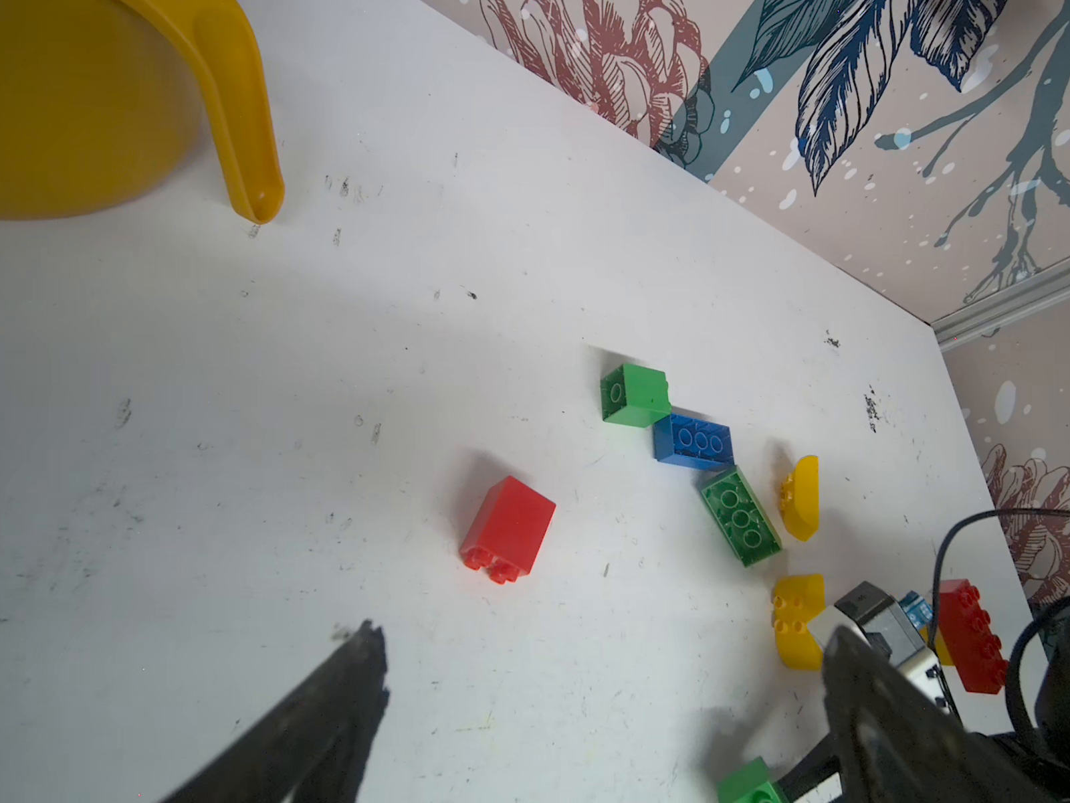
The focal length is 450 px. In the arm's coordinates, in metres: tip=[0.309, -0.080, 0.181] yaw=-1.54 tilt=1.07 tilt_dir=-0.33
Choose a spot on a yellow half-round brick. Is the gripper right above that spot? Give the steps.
Yellow half-round brick: pixel (798, 498)
Going straight down, the gripper lands at: (413, 651)
Error right in the picture ≈ 0.280 m
Error up in the picture ≈ 0.104 m
Picture right, in the arm's axes = (cos(yaw), sin(yaw)) = (cos(-1.54), sin(-1.54)) = (0.031, -1.000)
Picture up, in the arm's axes = (-sin(yaw), cos(yaw)) = (1.000, 0.031)
Move = error right × picture right + error up × picture up = 0.280 × (0.031, -1.000) + 0.104 × (1.000, 0.031) = (0.113, -0.277) m
New position = tip + move = (0.309, -0.080) + (0.113, -0.277) = (0.422, -0.357) m
Length of the move = √(0.113² + (-0.277)²) = 0.299 m
Lined up (within 0.02 m)? 0.299 ≥ 0.02, so no
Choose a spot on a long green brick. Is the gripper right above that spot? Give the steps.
Long green brick: pixel (741, 517)
Going straight down, the gripper lands at: (413, 651)
Error right in the picture ≈ 0.218 m
Error up in the picture ≈ 0.083 m
Picture right, in the arm's axes = (cos(yaw), sin(yaw)) = (cos(-1.54), sin(-1.54)) = (0.031, -1.000)
Picture up, in the arm's axes = (-sin(yaw), cos(yaw)) = (1.000, 0.031)
Move = error right × picture right + error up × picture up = 0.218 × (0.031, -1.000) + 0.083 × (1.000, 0.031) = (0.090, -0.215) m
New position = tip + move = (0.309, -0.080) + (0.090, -0.215) = (0.399, -0.295) m
Length of the move = √(0.090² + (-0.215)²) = 0.233 m
Lined up (within 0.02 m)? 0.233 ≥ 0.02, so no
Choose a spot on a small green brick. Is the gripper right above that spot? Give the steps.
Small green brick: pixel (633, 395)
Going straight down, the gripper lands at: (413, 651)
Error right in the picture ≈ 0.111 m
Error up in the picture ≈ 0.146 m
Picture right, in the arm's axes = (cos(yaw), sin(yaw)) = (cos(-1.54), sin(-1.54)) = (0.031, -1.000)
Picture up, in the arm's axes = (-sin(yaw), cos(yaw)) = (1.000, 0.031)
Move = error right × picture right + error up × picture up = 0.111 × (0.031, -1.000) + 0.146 × (1.000, 0.031) = (0.149, -0.106) m
New position = tip + move = (0.309, -0.080) + (0.149, -0.106) = (0.458, -0.186) m
Length of the move = √(0.149² + (-0.106)²) = 0.183 m
Lined up (within 0.02 m)? 0.183 ≥ 0.02, so no
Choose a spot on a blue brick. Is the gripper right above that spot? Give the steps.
Blue brick: pixel (693, 440)
Going straight down, the gripper lands at: (413, 651)
Error right in the picture ≈ 0.174 m
Error up in the picture ≈ 0.132 m
Picture right, in the arm's axes = (cos(yaw), sin(yaw)) = (cos(-1.54), sin(-1.54)) = (0.031, -1.000)
Picture up, in the arm's axes = (-sin(yaw), cos(yaw)) = (1.000, 0.031)
Move = error right × picture right + error up × picture up = 0.174 × (0.031, -1.000) + 0.132 × (1.000, 0.031) = (0.137, -0.170) m
New position = tip + move = (0.309, -0.080) + (0.137, -0.170) = (0.446, -0.250) m
Length of the move = √(0.137² + (-0.170)²) = 0.218 m
Lined up (within 0.02 m)? 0.218 ≥ 0.02, so no
